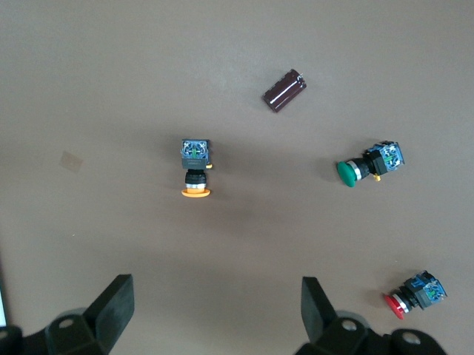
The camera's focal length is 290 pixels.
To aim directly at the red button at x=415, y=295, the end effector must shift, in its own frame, down.
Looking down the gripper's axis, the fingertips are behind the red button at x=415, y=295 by 24 centimeters.
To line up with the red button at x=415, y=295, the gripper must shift right.
